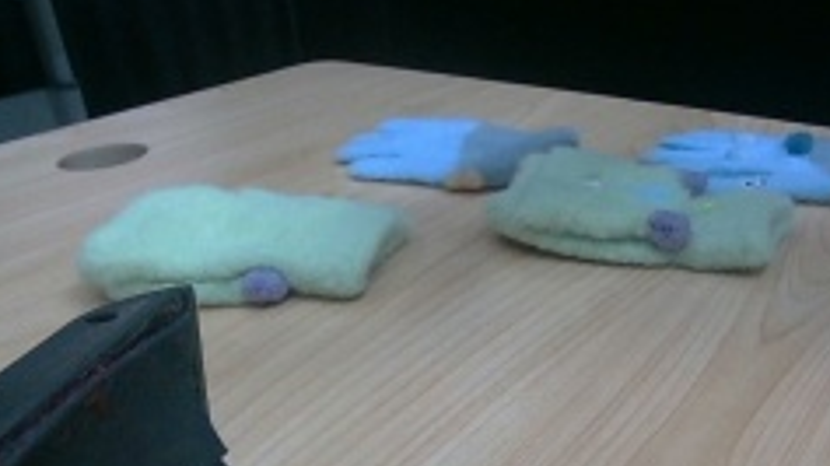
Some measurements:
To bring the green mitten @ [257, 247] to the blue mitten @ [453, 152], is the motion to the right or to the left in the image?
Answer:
right
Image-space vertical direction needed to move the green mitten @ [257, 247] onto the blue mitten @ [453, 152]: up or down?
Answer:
up
